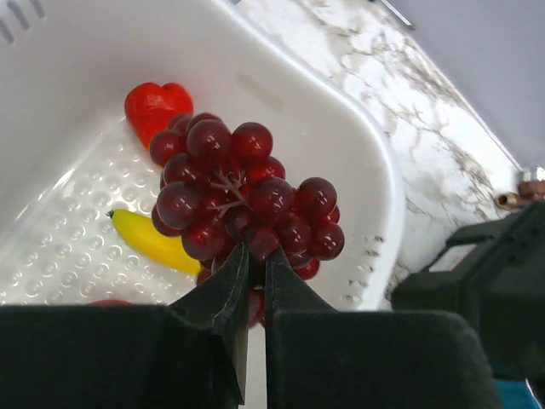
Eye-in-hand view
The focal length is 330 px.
Depth check: is the spot at pixel column 140, row 200 in front of the spot at pixel column 367, row 118 from the camera's point of view?
[A] No [B] Yes
Answer:
[A] No
Give me the range from the camera to the white basket at column 366, row 162.
[A] 138 millimetres [B] 257 millimetres
Answer:
[B] 257 millimetres
What's the camera depth reading for the banana at column 154, row 241?
[A] 480 millimetres [B] 804 millimetres [C] 287 millimetres [D] 1348 millimetres
Answer:
[C] 287 millimetres
Does the spot at pixel column 237, row 86 appear deeper in the image than the spot at pixel column 404, row 161?
[A] Yes [B] No
Answer:
[B] No
How far back from the lens is the spot at pixel column 308, row 147?
[A] 293 millimetres [B] 424 millimetres
Answer:
[A] 293 millimetres
